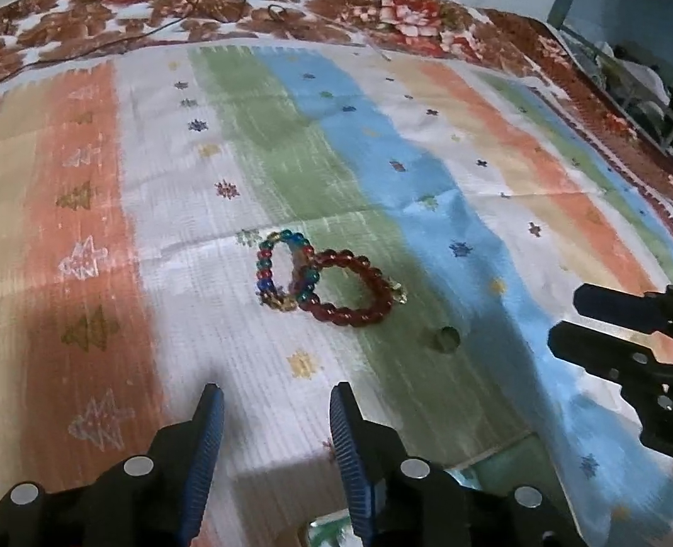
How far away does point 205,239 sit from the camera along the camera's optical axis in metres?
0.291

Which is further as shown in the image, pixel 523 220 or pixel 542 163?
pixel 542 163

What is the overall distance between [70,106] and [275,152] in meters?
0.275

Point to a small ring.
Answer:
[446, 338]

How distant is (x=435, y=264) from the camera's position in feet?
1.122

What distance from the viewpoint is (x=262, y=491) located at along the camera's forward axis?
0.187 m

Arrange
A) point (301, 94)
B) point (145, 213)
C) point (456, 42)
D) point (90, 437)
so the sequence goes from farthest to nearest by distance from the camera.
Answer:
point (456, 42), point (301, 94), point (145, 213), point (90, 437)

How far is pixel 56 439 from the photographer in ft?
0.542

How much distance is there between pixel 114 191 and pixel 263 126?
0.611 feet

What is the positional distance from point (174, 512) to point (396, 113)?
21.25 inches

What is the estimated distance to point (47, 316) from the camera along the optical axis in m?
0.213

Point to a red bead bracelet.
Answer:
(351,292)

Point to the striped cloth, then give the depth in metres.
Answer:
(50, 264), 0.238 metres

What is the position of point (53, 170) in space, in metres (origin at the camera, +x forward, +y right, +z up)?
(0.296, -0.272, 0.109)

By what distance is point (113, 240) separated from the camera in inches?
10.49

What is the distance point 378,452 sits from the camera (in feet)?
0.274

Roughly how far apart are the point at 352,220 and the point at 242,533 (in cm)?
26.5

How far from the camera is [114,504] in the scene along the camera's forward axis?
5.6 cm

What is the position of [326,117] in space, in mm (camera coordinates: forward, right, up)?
(451, -8, 192)

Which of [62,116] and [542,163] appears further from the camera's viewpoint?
[542,163]

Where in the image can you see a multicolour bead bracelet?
[279, 270]
